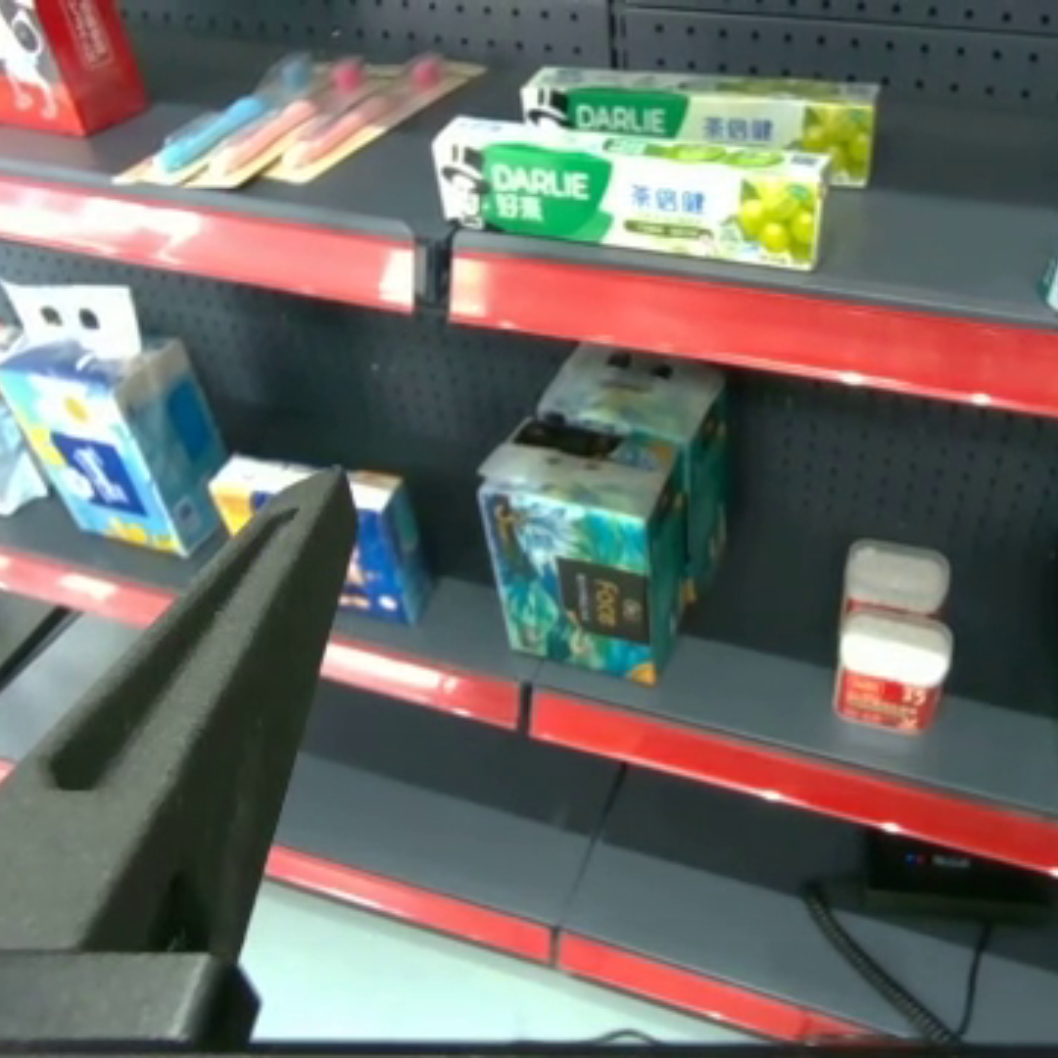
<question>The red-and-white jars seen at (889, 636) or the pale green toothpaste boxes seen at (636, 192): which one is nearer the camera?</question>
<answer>The pale green toothpaste boxes.</answer>
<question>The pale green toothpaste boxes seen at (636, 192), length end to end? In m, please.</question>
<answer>0.216 meters.</answer>
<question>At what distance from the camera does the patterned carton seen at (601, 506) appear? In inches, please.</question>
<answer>26.4 inches.</answer>
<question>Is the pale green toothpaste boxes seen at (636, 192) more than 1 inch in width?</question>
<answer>Yes.</answer>
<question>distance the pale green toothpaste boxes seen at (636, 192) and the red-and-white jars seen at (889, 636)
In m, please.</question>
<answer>0.390 meters.</answer>
